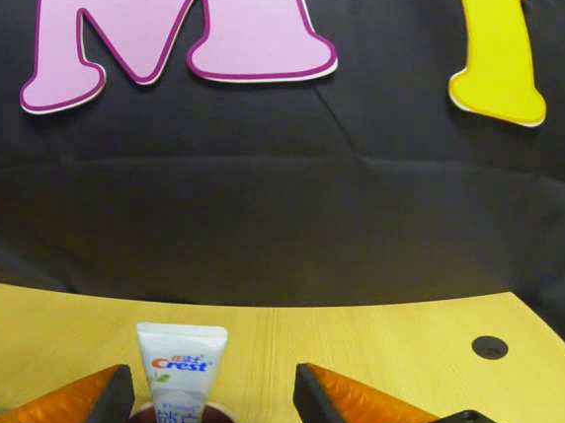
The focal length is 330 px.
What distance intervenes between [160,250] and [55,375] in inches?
9.19

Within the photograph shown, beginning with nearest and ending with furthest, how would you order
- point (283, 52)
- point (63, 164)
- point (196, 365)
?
point (196, 365) < point (283, 52) < point (63, 164)

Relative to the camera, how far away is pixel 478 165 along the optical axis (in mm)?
355

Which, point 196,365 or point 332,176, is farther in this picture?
point 332,176

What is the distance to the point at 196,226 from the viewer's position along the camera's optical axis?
1.233 feet

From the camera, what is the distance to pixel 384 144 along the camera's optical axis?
341 millimetres

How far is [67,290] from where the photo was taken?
453 mm

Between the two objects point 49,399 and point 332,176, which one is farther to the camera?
point 332,176

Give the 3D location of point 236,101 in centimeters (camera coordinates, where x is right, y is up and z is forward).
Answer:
(-4.2, 13.0, 30.9)

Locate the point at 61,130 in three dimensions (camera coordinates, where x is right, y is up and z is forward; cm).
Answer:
(-25.2, 11.6, 29.8)

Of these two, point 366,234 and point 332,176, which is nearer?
point 332,176

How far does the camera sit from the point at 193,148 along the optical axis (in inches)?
12.93

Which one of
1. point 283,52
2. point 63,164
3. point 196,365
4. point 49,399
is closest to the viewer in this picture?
point 49,399

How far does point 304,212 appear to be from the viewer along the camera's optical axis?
37.4 cm

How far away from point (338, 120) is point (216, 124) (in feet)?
0.423

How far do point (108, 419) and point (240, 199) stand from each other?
300mm

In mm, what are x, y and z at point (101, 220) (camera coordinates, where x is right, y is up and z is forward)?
(-235, -11, 368)

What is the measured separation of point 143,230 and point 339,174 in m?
0.253

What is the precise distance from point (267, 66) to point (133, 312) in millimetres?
420

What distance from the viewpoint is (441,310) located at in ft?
1.385

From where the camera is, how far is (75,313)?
1.303 ft

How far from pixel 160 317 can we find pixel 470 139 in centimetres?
50.3

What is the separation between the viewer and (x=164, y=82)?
29.1 cm
